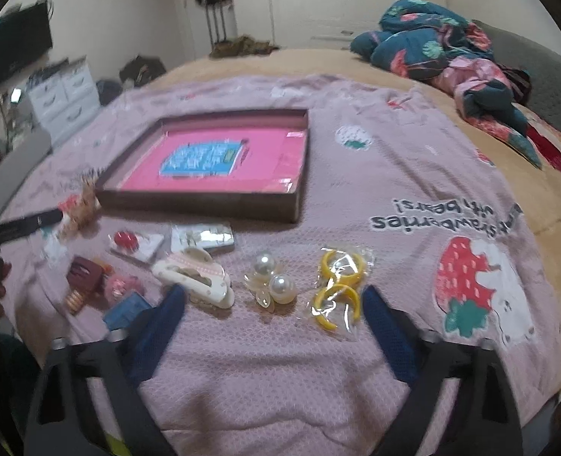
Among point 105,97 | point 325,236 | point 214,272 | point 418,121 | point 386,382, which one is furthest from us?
point 105,97

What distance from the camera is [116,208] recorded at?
278 millimetres

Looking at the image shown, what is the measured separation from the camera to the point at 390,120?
0.376 meters

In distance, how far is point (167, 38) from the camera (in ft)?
6.544

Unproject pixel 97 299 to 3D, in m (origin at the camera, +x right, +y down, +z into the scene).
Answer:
(-0.198, 0.078, 0.185)

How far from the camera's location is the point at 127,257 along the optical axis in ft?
0.725

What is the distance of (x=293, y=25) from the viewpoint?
176.7 cm

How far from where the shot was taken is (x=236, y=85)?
1.830 ft

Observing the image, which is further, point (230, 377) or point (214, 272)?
point (214, 272)

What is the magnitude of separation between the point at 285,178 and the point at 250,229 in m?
0.089

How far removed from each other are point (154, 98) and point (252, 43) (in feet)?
3.200

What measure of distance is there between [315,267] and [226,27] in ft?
11.373

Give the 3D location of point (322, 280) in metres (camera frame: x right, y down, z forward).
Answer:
(0.036, 0.045, 0.196)

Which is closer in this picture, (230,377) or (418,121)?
(230,377)

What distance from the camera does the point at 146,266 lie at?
0.214m

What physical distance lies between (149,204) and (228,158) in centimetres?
13.5

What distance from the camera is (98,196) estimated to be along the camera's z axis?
0.865 feet

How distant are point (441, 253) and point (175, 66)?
350.4 cm

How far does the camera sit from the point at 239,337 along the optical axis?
0.543 ft

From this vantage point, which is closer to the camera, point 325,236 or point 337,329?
point 337,329

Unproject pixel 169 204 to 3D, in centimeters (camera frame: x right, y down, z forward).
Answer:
(-13.1, -2.8, 25.2)

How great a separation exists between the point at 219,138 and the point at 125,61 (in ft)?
7.955

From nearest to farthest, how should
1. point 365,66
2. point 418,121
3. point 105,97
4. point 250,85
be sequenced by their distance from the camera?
point 418,121
point 250,85
point 365,66
point 105,97
